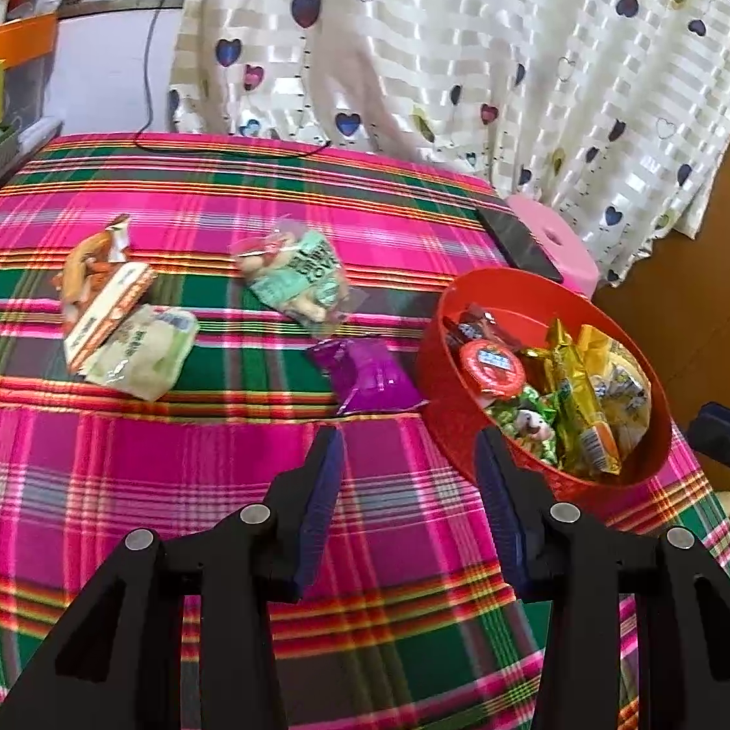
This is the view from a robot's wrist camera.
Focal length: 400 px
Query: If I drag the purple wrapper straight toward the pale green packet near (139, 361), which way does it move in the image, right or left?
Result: left
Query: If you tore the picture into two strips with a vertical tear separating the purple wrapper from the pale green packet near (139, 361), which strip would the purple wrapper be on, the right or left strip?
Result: right
